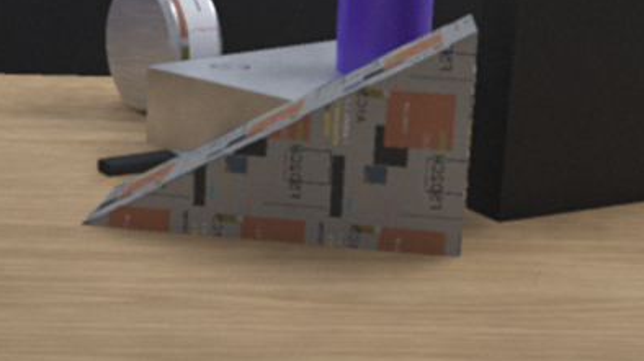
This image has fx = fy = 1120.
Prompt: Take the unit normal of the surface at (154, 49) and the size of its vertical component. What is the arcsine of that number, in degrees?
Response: About 0°

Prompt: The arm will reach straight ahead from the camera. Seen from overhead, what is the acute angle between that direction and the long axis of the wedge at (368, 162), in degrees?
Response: About 86°

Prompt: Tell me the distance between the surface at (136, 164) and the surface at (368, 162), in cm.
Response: About 14.3 centimeters

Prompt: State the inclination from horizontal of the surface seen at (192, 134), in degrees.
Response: About 90°

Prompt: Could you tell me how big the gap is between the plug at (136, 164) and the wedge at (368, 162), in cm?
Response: About 1.5 centimeters

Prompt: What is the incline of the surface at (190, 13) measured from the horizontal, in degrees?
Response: About 57°

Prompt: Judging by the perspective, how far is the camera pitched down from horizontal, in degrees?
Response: About 16°

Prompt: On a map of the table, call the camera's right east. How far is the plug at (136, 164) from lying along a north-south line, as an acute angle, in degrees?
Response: About 51°

